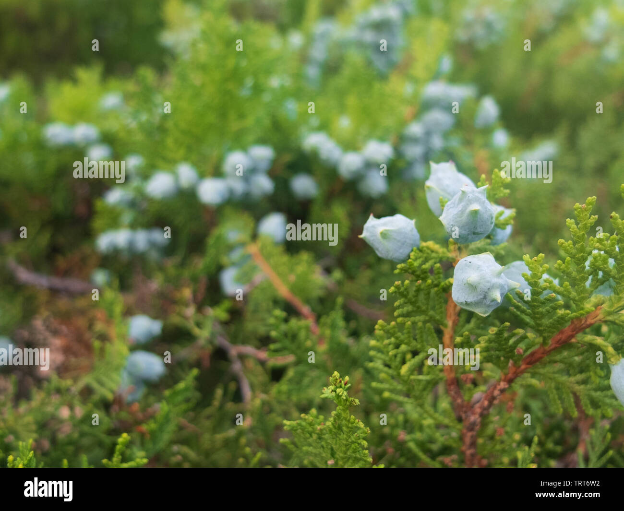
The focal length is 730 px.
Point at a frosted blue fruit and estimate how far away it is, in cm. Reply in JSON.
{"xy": [480, 284], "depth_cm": 19.3}
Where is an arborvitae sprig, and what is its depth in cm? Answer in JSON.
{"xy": [330, 432], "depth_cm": 21.5}
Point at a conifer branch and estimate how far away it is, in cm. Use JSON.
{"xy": [513, 375], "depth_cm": 21.7}
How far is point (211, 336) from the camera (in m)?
0.32
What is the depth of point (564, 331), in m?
0.21
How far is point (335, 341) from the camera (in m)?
0.27
